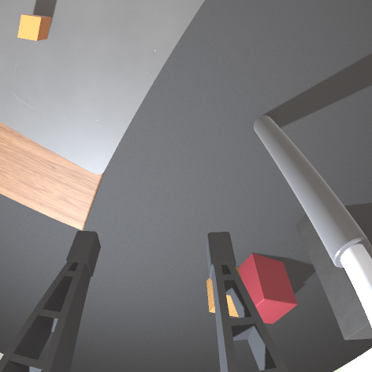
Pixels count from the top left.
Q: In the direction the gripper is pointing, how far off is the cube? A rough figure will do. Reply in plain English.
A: Only counting the approach direction, the cube is forward of the fingertip plane by 241 millimetres.
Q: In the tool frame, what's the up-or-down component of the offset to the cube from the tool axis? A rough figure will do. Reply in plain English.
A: For the arm to point straight at the cube, its up/down shift in the gripper's own frame is 84 millimetres up.
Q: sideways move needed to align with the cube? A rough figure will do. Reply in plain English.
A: The TCP must translate sideways to align with the cube, by 162 millimetres left.
